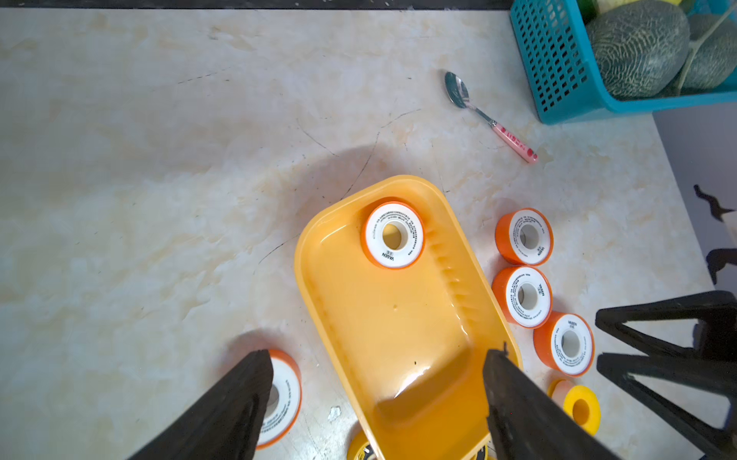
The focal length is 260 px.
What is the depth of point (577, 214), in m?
0.380
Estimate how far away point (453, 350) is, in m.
0.300
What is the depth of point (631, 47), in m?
0.300
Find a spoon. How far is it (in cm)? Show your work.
Pixel: (454, 83)
Edges: (445, 79), (530, 163)
Size in the image = √((530 - 445)² + (163 - 79)²) = 120 px
Actual size ≈ 16.6 cm
Distance = focal length · actual size / size in the image = 260 · 16.6 / 120 = 36.0 cm
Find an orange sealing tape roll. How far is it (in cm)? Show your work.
Pixel: (564, 337)
Edges: (553, 369), (576, 314)
Size in the image = √((576 - 553)² + (369 - 314)²) = 60 px
Actual size ≈ 7.1 cm
Distance = focal length · actual size / size in the image = 260 · 7.1 / 60 = 30.8 cm
